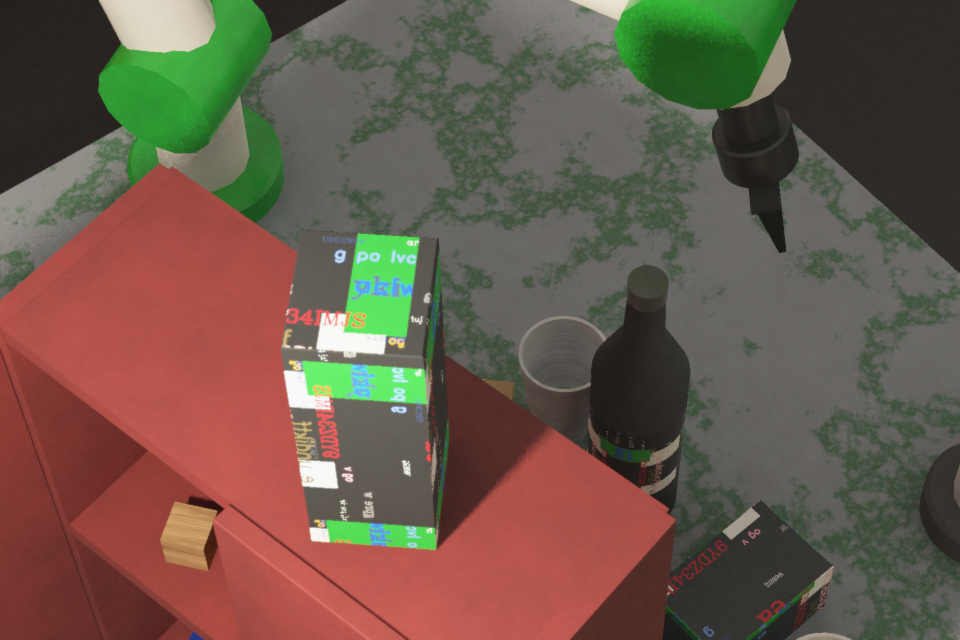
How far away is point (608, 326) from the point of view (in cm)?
191.6

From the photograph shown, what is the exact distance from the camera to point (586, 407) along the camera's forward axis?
1.80 m

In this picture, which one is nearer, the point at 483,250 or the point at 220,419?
the point at 220,419

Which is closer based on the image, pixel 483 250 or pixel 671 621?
pixel 671 621

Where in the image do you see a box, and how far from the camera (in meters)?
[747,583], 1.693 meters

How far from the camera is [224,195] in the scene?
1.96 m

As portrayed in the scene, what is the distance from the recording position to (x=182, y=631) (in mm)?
1736

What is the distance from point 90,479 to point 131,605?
190 millimetres

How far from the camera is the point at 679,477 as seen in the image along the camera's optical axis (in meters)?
1.83

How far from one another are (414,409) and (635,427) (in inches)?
22.88

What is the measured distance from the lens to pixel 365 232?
6.494 feet

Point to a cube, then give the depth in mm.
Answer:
(190,536), 1474 mm

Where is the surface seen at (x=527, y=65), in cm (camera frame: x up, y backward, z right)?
(24.5, -209.1, 4.6)

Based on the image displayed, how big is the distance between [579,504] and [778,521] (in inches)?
20.39

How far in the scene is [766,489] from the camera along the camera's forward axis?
1.82 meters

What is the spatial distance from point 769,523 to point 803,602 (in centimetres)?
6.7

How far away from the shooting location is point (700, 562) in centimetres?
170.4

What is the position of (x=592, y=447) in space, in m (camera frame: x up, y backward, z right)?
(-0.102, -1.733, 0.090)

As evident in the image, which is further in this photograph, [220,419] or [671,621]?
[671,621]
